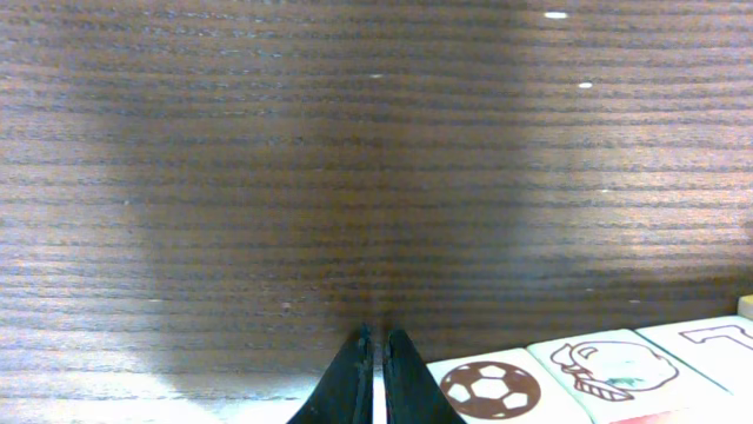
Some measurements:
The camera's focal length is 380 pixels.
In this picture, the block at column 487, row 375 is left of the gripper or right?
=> right
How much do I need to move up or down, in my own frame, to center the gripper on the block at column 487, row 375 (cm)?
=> 0.4 cm down
